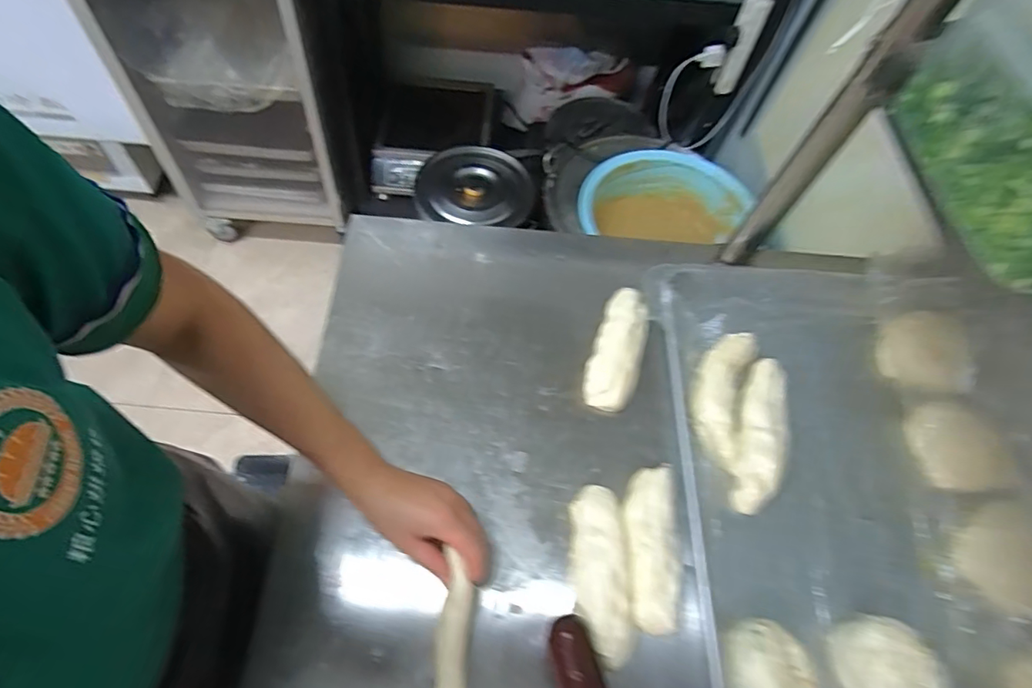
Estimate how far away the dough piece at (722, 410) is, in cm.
57.4
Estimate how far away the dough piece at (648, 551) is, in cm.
50.6
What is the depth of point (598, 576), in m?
0.475
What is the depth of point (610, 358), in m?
0.591
